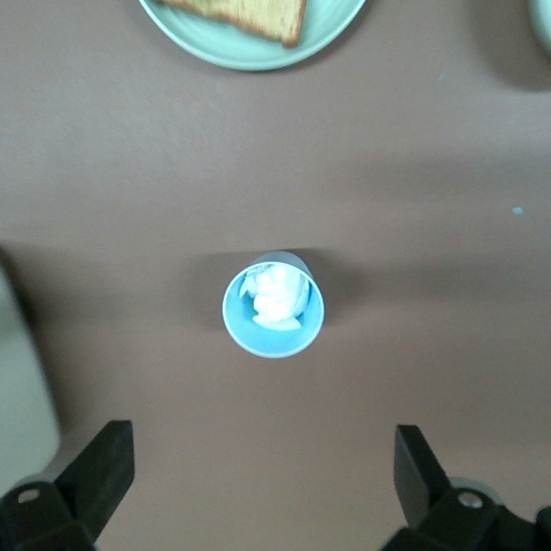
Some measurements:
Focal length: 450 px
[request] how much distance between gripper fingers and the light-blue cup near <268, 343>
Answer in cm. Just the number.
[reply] 19.9
